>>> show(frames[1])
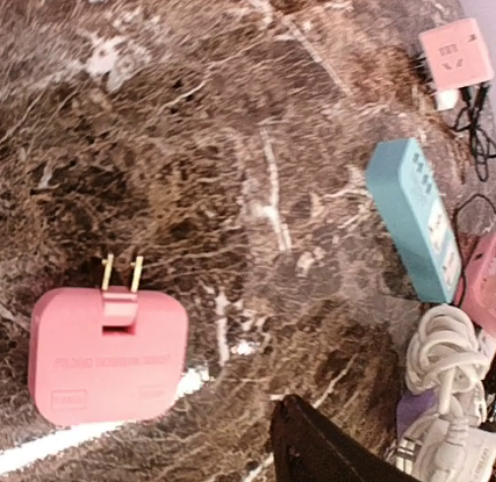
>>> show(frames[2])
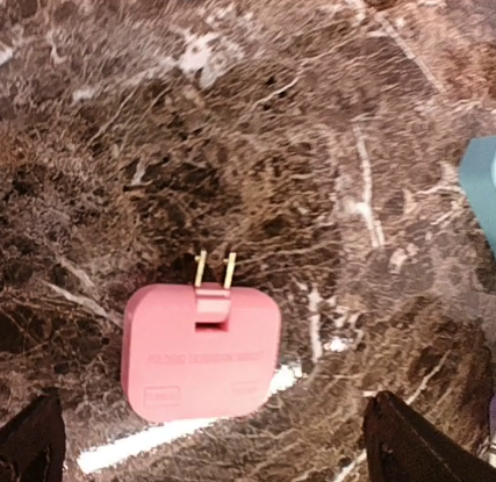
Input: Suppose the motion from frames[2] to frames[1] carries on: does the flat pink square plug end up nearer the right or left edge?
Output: Left
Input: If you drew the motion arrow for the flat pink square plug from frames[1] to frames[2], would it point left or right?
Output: Right
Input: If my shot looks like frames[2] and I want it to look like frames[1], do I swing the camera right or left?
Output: Right
